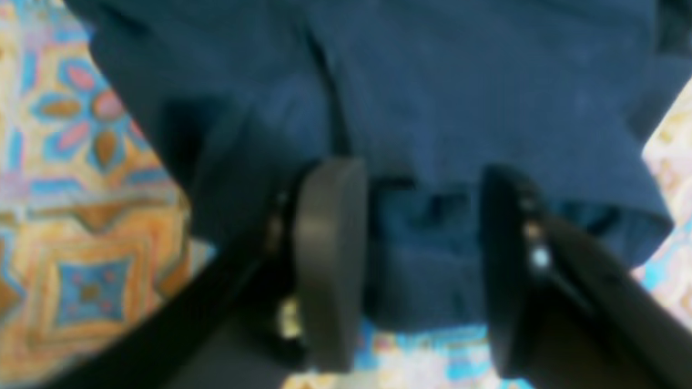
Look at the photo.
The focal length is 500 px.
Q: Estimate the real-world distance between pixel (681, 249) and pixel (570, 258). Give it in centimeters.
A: 18.3 centimeters.
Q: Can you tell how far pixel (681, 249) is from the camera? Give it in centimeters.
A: 21.6 centimeters.
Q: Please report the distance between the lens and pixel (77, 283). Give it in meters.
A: 0.227 meters.
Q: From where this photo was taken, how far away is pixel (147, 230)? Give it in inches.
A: 9.1 inches.
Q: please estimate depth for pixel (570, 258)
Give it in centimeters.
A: 8.0 centimeters.
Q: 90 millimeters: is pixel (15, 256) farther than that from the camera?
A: Yes.
